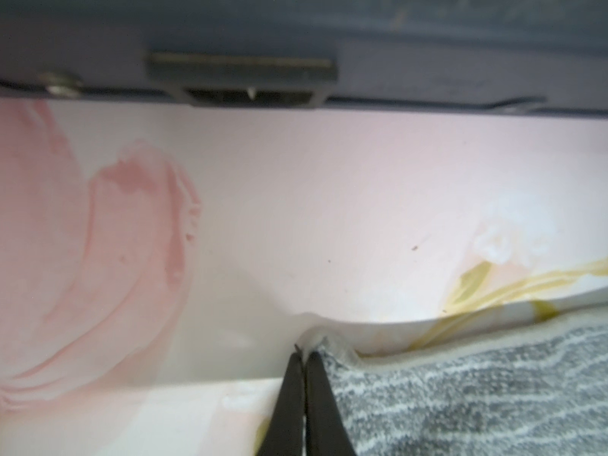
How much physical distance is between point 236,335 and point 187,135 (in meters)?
0.065

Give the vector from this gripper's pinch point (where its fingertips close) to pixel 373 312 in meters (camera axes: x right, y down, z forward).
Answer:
(0.025, -0.019, 0.000)

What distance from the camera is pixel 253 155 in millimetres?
78

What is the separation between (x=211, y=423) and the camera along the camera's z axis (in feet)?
0.333

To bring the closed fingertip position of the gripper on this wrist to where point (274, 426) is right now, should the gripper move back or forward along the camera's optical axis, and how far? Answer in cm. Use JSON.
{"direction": "back", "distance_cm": 3.2}

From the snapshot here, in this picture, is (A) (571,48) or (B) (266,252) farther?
(B) (266,252)

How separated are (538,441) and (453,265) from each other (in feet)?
0.323

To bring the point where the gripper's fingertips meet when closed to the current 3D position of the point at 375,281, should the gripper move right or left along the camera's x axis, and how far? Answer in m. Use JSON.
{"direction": "right", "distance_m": 0.025}

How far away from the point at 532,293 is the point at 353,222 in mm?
81

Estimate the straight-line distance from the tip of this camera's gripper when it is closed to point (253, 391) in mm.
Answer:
23

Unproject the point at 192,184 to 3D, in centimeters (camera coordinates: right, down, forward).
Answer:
(-3.4, -1.3, 7.8)

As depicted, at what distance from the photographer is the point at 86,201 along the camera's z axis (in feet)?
0.249

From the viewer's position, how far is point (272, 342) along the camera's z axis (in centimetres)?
9.5

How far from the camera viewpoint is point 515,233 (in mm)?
95

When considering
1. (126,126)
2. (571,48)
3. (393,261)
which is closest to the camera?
(571,48)

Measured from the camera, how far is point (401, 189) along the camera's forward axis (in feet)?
0.281

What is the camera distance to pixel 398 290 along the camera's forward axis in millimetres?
95

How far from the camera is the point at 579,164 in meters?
0.090

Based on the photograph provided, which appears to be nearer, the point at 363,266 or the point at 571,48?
the point at 571,48

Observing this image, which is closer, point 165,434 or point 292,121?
point 292,121

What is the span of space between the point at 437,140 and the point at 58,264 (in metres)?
0.125

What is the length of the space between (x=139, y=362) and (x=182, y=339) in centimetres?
1.7

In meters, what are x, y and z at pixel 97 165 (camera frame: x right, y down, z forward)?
(-0.060, -0.017, 0.074)

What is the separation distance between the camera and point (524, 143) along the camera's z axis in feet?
0.283

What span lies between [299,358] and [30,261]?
0.089m

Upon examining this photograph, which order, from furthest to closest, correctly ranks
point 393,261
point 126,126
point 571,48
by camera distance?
point 393,261
point 126,126
point 571,48

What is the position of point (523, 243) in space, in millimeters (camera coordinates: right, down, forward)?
(83, 5, 96)
